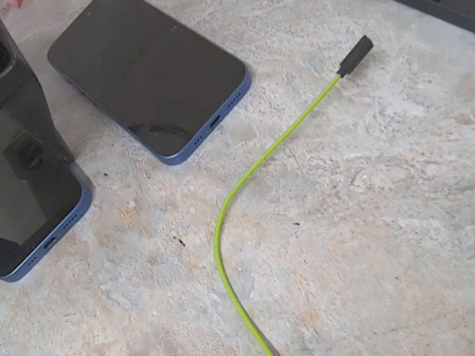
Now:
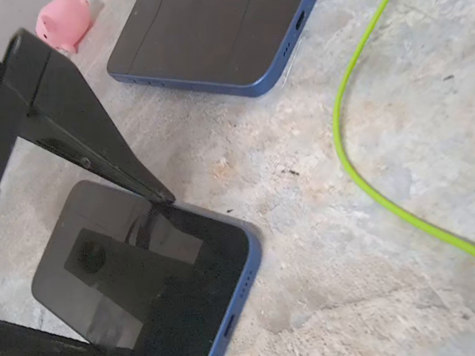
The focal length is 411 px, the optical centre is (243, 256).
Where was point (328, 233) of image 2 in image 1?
[191, 302]
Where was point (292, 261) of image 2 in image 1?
[162, 312]
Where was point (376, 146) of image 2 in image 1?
[240, 250]
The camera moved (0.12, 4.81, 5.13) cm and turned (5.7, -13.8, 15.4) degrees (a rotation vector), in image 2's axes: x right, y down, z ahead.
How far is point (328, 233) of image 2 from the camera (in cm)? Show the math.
Same point in image 1: (191, 302)
Lens distortion: small
Corrected for the turn = (191, 302) rotated by (-5.7, 13.8, -15.4) degrees = (309, 343)
Parallax in y = 343 - 233 = 110 px
Pixels from centre = 343 - 256 = 87 px
Depth = (focal length * move down - pixels from centre * move ahead) / parallax = (411 * 4.81 - 87 * 5.13) / 110 = (1976.91 - 446.31) / 110 = 1530.6 / 110 = 13.9 cm
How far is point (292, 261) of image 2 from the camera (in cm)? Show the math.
Same point in image 1: (162, 312)
Lens distortion: small
Corrected for the turn = (162, 312) rotated by (-5.7, 13.8, -15.4) degrees = (284, 360)
Parallax in y = 360 - 261 = 99 px
Pixels from centre = 360 - 256 = 104 px
Depth = (focal length * move down - pixels from centre * move ahead) / parallax = (411 * 4.81 - 104 * 5.13) / 99 = (1976.91 - 533.52) / 99 = 1443.39 / 99 = 14.6 cm
